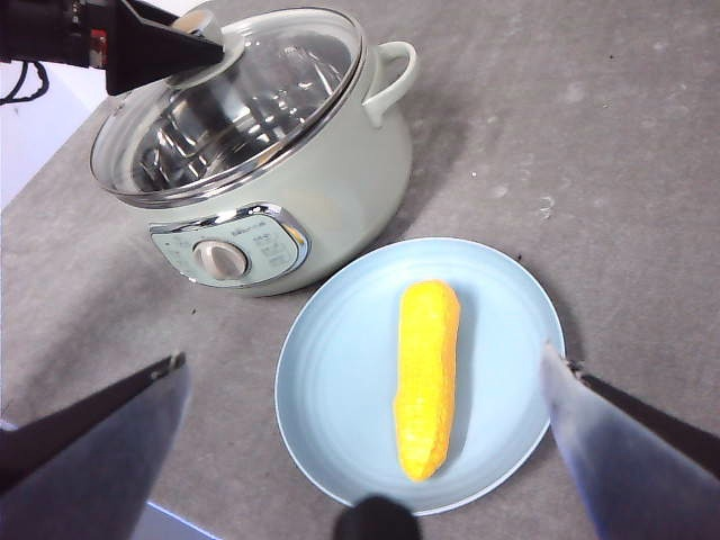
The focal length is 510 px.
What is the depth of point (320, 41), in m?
0.449
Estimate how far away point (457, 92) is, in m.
0.530
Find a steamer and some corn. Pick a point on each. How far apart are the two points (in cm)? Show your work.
Steamer: pixel (305, 191), depth ≈ 35.5 cm
Corn: pixel (426, 377), depth ≈ 31.4 cm
Offset in the image plane ≈ 14.6 cm
Depth offset = 35.5 - 31.4 = 4.1 cm
Distance = sqrt(offset in the image plane^2 + depth offset^2) = sqrt(14.6^2 + 4.1^2) = 15.2 cm
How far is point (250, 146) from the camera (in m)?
0.504
